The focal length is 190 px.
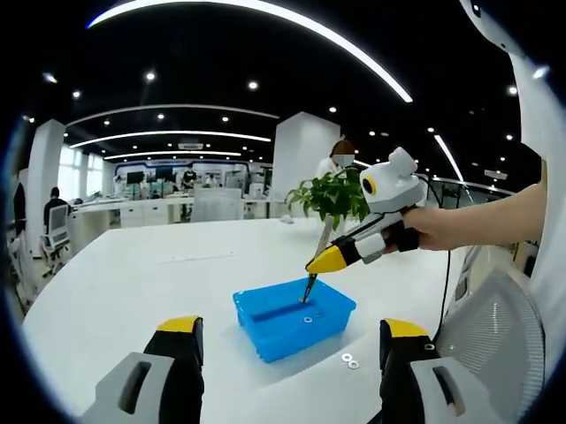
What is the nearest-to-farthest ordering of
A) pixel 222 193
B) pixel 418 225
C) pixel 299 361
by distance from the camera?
pixel 418 225 < pixel 299 361 < pixel 222 193

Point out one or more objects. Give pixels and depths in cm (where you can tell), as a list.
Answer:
- blue container (274,340): 19.3 cm
- table (133,283)
- tweezers (309,287): 23.5 cm

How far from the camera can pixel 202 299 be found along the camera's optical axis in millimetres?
330

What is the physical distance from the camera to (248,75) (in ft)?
6.581

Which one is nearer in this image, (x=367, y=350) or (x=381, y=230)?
(x=381, y=230)

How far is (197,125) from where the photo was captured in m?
3.664

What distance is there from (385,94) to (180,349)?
3.277 meters

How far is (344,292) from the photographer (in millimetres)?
409

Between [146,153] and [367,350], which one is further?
[146,153]

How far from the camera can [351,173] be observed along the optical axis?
78.4cm

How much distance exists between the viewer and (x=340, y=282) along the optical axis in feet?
1.507

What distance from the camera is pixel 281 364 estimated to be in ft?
0.674

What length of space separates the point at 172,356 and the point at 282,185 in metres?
3.558

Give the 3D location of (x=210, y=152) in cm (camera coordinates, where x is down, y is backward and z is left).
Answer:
(-214.7, -448.3, 226.4)

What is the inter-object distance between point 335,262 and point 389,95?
10.395ft

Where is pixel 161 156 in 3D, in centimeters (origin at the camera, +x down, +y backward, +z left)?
(-207.8, -402.3, 372.6)

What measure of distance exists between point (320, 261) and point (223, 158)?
524.6 centimetres

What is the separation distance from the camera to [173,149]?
4.130m
